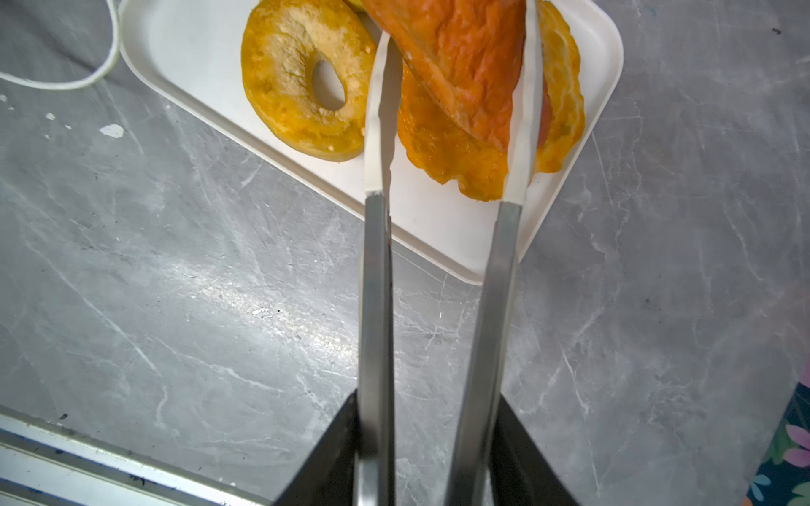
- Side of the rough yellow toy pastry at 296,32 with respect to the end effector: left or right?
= left
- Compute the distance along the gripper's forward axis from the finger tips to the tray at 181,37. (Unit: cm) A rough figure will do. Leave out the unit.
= 17
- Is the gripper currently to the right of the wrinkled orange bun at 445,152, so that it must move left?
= no
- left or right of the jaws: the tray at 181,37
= left
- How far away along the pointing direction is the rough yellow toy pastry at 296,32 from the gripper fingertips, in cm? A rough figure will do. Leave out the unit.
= 14
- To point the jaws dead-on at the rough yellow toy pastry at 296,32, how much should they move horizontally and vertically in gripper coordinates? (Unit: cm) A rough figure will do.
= 7 to the left and 12 up
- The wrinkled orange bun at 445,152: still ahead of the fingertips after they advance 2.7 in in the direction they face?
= yes
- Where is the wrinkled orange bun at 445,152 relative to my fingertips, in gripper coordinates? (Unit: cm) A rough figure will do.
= 2 to the right, 6 up and 12 forward
